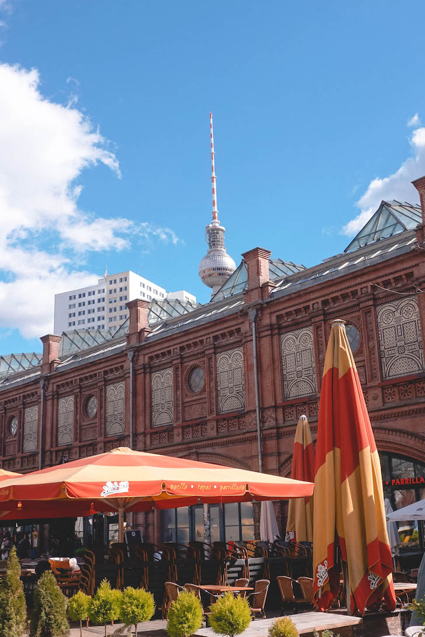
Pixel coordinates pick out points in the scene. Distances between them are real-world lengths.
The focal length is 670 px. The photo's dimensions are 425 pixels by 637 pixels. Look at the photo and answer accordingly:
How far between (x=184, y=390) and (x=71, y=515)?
11240 mm

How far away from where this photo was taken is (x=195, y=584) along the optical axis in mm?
10856

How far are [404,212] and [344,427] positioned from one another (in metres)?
17.0

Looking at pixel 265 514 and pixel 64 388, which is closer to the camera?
pixel 265 514

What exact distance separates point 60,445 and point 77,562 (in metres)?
15.6

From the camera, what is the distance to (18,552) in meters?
23.3

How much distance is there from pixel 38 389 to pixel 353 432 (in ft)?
84.8

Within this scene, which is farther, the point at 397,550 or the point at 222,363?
the point at 222,363

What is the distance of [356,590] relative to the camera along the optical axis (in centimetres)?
709

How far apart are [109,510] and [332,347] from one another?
6.55 m

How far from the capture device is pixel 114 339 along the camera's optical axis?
30969 millimetres

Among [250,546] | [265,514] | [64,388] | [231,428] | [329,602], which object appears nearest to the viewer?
[329,602]

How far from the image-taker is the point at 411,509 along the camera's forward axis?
1475 cm

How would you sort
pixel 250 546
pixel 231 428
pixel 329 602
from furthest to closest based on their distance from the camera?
pixel 231 428 > pixel 250 546 > pixel 329 602

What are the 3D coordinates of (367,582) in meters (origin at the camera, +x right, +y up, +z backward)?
(1.65, -2.83, -7.09)

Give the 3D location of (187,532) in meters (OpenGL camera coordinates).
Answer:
(-0.88, -7.69, -23.78)

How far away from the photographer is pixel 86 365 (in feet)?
94.9

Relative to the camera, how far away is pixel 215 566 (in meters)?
12.6

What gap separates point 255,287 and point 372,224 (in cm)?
480

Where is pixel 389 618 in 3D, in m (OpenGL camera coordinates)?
(2.27, -3.84, -8.46)

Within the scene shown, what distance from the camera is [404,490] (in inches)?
705

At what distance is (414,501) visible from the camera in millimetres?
17659

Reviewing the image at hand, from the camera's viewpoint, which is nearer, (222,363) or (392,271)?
(392,271)
